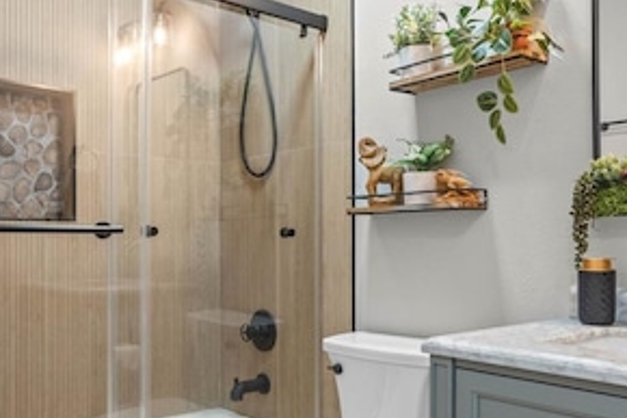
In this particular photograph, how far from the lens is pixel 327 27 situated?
2.43 m

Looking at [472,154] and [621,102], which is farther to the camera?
[472,154]

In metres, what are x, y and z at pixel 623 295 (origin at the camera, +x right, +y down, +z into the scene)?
(0.73, 0.21, 1.54)

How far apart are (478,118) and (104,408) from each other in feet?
4.94

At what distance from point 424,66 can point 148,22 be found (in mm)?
922

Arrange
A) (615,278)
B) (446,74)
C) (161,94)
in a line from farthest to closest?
(161,94)
(446,74)
(615,278)

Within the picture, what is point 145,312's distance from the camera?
2142 millimetres

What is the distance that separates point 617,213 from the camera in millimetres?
1557

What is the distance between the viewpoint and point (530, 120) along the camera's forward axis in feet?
5.84

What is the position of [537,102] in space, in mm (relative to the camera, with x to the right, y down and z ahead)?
(598, -282, 1767)

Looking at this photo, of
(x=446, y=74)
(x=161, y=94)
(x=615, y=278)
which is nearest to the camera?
(x=615, y=278)

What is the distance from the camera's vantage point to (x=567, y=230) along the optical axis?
5.52ft

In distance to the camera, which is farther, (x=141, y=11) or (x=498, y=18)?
(x=141, y=11)

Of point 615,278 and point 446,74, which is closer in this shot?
point 615,278

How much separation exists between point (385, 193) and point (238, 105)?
761mm

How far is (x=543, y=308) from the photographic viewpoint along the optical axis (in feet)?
5.63

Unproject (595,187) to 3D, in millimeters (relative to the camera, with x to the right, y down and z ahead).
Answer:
(684, -51, 1600)

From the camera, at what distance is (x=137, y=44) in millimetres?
2131

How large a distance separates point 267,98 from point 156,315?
0.90 m

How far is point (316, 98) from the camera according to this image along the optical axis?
244 cm

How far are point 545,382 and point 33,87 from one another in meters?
1.86

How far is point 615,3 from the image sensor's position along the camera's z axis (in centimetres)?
162

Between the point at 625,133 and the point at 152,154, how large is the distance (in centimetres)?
143
